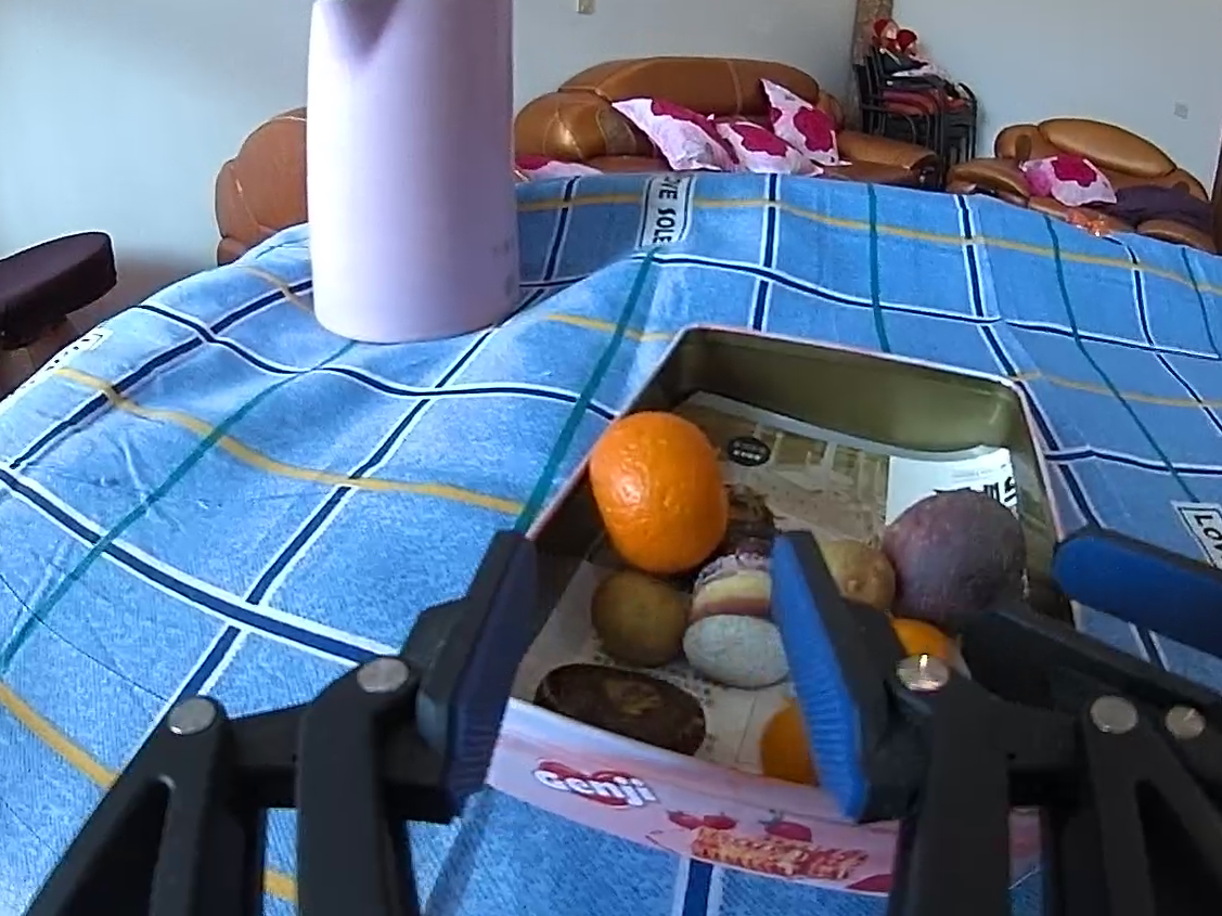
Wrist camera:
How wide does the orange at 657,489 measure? roughly 3.7 cm
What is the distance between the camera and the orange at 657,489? Roughly 17.7 cm from the viewpoint.
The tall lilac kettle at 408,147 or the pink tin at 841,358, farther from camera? The tall lilac kettle lies farther out.
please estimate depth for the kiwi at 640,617 17.6 cm, roughly.
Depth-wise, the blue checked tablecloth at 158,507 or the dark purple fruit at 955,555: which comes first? Looks like the dark purple fruit.
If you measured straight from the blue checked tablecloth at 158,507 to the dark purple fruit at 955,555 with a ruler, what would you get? ~28.9 cm
